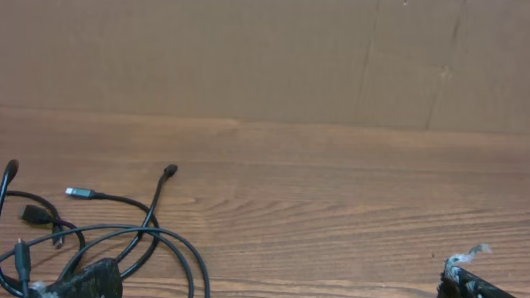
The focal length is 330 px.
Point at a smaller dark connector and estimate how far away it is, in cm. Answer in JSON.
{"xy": [22, 253], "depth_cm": 25.4}
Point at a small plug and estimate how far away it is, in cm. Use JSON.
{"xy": [82, 193], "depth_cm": 37.8}
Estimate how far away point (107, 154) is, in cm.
47.3
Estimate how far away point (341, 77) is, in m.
0.587
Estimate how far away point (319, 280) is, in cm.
30.2
